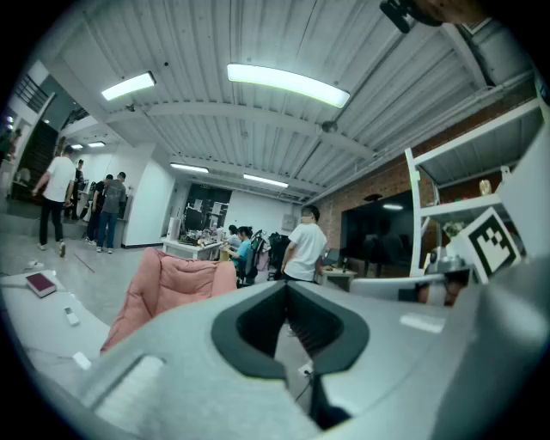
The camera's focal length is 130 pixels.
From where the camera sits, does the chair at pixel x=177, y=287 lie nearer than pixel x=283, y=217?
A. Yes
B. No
A
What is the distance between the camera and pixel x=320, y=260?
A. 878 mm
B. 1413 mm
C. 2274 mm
B
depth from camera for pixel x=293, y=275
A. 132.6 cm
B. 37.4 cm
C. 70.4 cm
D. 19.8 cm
A
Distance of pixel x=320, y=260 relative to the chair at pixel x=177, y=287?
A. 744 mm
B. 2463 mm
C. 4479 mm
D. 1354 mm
D
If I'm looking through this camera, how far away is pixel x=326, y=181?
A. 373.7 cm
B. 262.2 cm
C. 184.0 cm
A
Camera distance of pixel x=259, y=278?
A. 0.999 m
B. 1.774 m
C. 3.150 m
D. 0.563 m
C
